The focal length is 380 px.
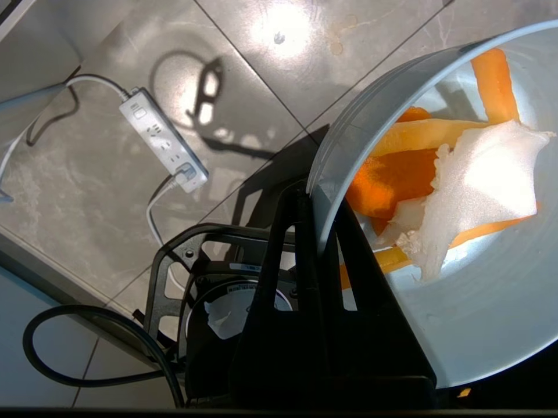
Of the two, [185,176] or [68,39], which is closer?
[68,39]

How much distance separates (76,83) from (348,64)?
1.696 ft

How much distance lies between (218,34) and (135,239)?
46.7 cm

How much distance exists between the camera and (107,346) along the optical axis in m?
0.822

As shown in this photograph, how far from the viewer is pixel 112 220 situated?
820mm

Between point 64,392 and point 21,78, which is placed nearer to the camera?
point 21,78

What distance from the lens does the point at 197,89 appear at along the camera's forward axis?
2.400ft

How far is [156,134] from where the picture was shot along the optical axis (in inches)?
28.62

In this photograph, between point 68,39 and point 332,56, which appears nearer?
point 68,39

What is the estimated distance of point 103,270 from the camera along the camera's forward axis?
86.9 cm

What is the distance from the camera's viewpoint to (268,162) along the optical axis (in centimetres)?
81.3

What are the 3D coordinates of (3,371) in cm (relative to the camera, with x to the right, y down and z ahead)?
(-45.0, 26.5, 60.9)

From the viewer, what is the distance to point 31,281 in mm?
853

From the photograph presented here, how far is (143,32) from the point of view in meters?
0.679

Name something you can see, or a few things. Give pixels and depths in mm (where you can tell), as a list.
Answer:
- white power strip [161,140]: 733 mm
- scraps [447,175]
- dish [516,301]

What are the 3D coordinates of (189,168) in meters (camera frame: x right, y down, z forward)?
(-0.178, -0.082, 0.761)

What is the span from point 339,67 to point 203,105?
279 millimetres

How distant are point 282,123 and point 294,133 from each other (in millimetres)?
34
